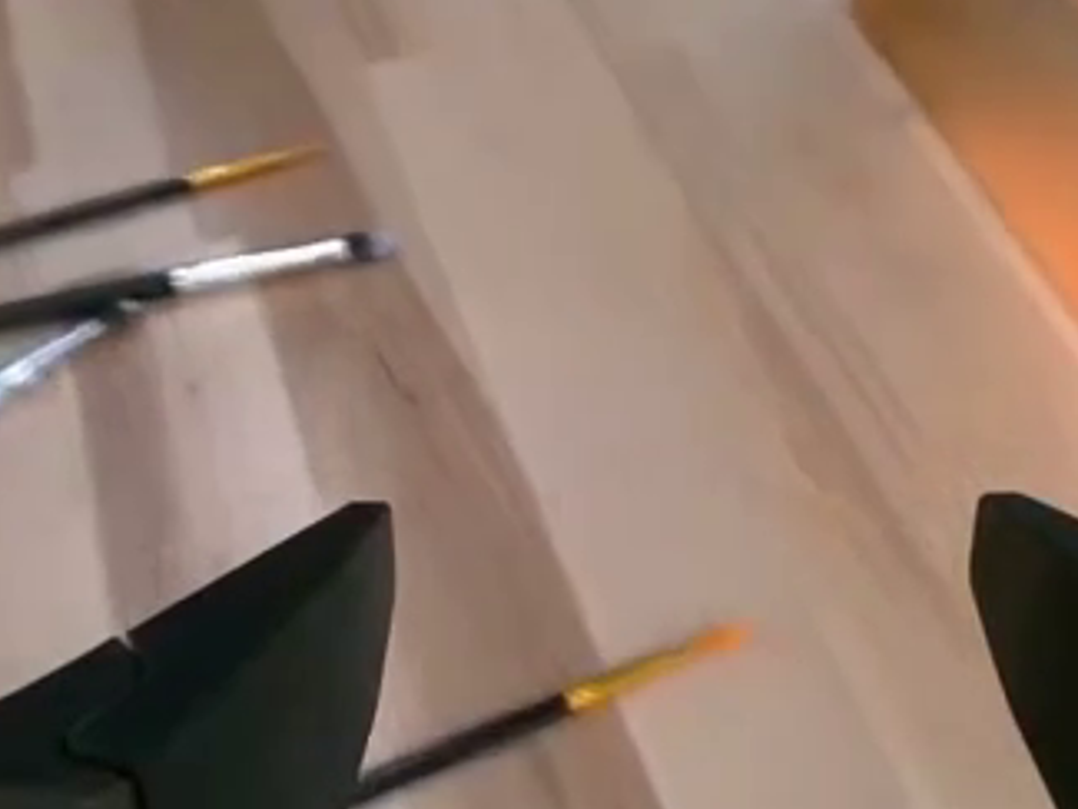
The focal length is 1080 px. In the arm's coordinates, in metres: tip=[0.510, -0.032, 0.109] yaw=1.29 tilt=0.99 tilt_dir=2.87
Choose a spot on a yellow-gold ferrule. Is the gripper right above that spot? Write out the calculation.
Yellow-gold ferrule: pixel (598, 687)
Going straight down, the gripper lands at: (664, 802)
Error right in the picture ≈ -0.012 m
Error up in the picture ≈ 0.020 m
Picture right, in the arm's axes = (cos(yaw), sin(yaw)) = (cos(1.29), sin(1.29)) = (0.277, 0.961)
Picture up, in the arm's axes = (-sin(yaw), cos(yaw)) = (-0.961, 0.277)
Move = error right × picture right + error up × picture up = -0.012 × (0.277, 0.961) + 0.020 × (-0.961, 0.277) = (-0.023, -0.006) m
New position = tip + move = (0.510, -0.032) + (-0.023, -0.006) = (0.487, -0.038) m
Length of the move = √((-0.023)² + (-0.006)²) = 0.024 m
Lined up (within 0.02 m)? 0.024 ≥ 0.02, so no
